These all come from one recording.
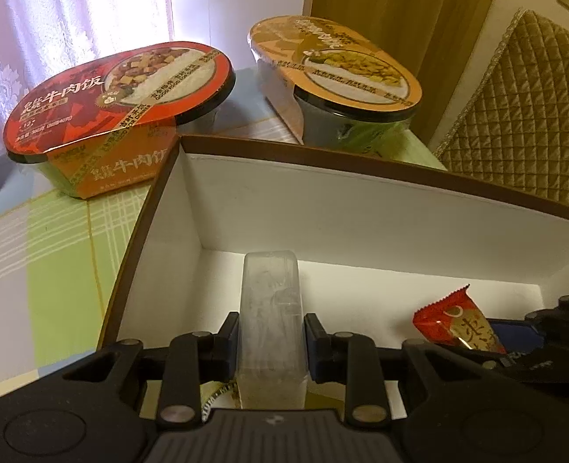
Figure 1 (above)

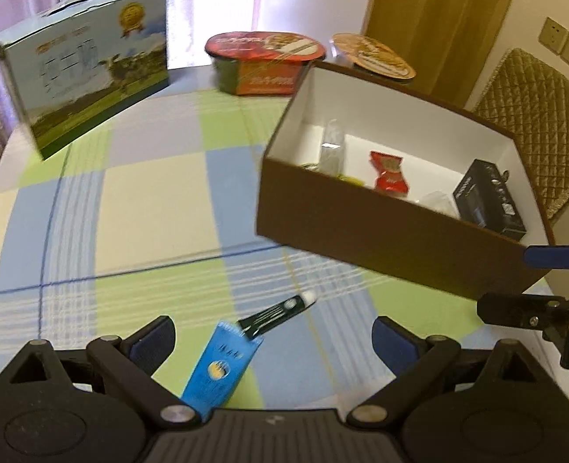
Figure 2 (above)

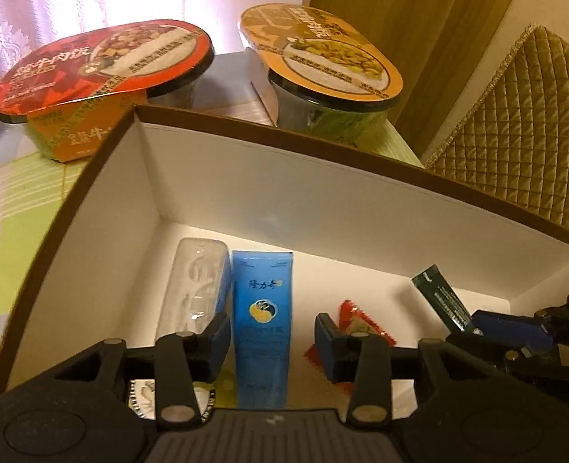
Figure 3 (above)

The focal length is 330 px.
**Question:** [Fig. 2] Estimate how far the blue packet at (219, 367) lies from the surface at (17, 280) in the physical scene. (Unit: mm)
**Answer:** 261 mm

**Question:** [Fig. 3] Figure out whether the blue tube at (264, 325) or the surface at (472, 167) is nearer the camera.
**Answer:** the blue tube at (264, 325)

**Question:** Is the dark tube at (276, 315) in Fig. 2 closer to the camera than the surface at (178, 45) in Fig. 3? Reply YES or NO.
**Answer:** NO

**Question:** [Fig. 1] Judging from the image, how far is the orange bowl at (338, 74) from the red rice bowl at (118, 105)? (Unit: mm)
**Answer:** 178 mm

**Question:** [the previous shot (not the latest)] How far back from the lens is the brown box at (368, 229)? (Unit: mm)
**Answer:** 310 mm

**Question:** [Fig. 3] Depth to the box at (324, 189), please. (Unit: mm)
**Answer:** 187 mm

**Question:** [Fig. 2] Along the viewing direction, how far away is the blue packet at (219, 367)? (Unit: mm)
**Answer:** 267 mm

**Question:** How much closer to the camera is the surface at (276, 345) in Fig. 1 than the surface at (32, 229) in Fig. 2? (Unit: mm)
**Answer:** 201 mm

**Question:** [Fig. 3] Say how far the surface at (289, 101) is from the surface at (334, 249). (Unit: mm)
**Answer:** 123 mm

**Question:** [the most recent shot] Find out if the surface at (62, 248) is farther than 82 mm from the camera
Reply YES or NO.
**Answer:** YES

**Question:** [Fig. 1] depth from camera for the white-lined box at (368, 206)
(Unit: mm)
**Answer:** 189 mm

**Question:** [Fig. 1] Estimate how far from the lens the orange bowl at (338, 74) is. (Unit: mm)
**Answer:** 253 mm

